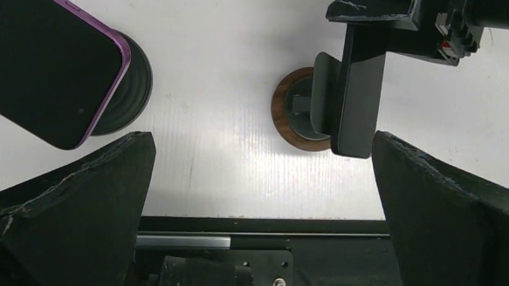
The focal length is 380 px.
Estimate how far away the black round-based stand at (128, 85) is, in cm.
39.3
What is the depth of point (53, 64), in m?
0.18
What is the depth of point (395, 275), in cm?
41.5
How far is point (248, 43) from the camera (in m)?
0.43
